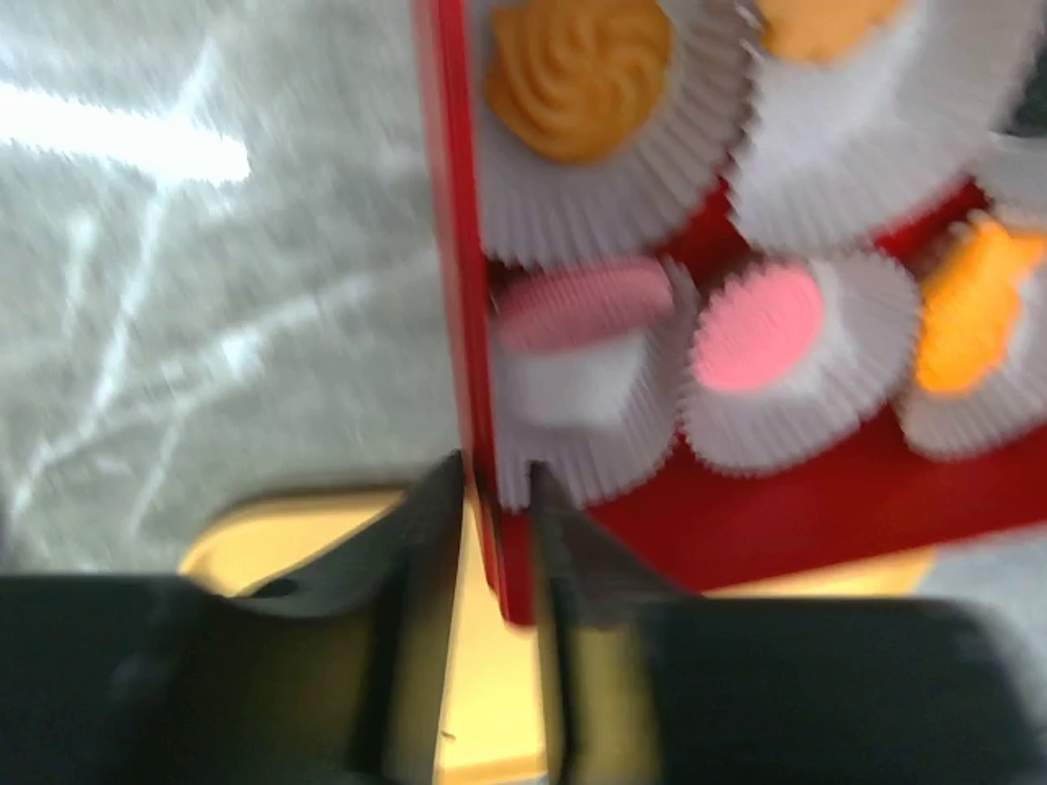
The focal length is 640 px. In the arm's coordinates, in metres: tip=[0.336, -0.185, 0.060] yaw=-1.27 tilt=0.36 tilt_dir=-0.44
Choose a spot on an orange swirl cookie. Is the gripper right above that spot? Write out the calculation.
Orange swirl cookie: at (576, 74)
Spot straight below the gripper: (495, 472)
Offset right in the picture ≈ 0.025 m
Offset up in the picture ≈ 0.079 m
Picture right, in the arm's axes = (cos(yaw), sin(yaw)) = (cos(-1.27), sin(-1.27)) = (0.296, -0.955)
Picture up, in the arm's axes = (-sin(yaw), cos(yaw)) = (0.955, 0.296)
Move = offset right × picture right + offset up × picture up = 0.025 × (0.296, -0.955) + 0.079 × (0.955, 0.296) = (0.083, 0.000) m
Target = tip + move = (0.336, -0.185) + (0.083, 0.000) = (0.419, -0.185) m
Length of the move = √(0.083² + 0.000²) = 0.083 m
Lined up (within 0.02 m)? 0.083 ≥ 0.02, so no
